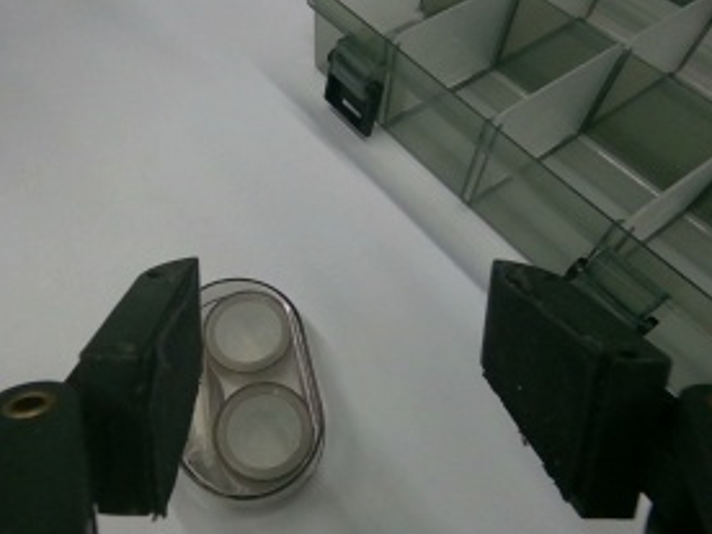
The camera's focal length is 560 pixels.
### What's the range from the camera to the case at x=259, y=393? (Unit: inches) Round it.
6 in.

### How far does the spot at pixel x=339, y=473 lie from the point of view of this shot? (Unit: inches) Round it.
The camera is 6 in from the spot at pixel x=339, y=473.

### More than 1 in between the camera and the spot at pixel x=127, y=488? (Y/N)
Y

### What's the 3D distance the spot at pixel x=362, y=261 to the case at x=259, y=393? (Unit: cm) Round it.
Around 6 cm, point to point.

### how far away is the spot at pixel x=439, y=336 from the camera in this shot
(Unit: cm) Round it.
18 cm, roughly.

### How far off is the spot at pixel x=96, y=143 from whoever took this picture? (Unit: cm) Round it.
The camera is 22 cm from the spot at pixel x=96, y=143.

